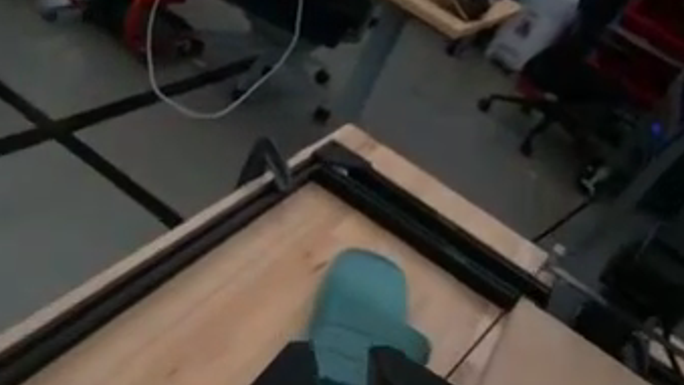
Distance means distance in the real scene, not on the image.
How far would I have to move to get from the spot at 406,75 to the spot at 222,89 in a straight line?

approx. 4.7 feet

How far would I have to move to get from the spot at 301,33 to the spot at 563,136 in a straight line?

approx. 7.1 feet

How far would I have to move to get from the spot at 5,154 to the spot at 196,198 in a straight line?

approx. 1.9 feet

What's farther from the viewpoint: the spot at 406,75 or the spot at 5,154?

the spot at 406,75

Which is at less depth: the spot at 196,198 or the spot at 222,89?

the spot at 196,198

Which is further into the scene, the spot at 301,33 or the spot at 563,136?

the spot at 563,136

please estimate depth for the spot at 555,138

approx. 13.5 feet

